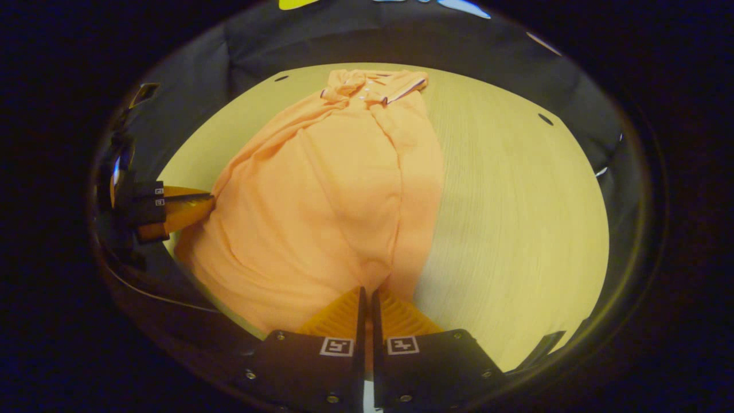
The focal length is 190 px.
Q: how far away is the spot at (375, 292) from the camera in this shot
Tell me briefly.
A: Approximately 12.6 cm.
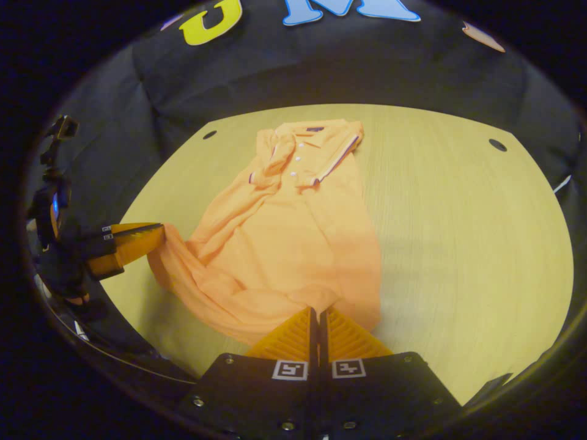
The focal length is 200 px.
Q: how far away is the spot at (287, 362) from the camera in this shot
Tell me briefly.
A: Approximately 6.4 cm.
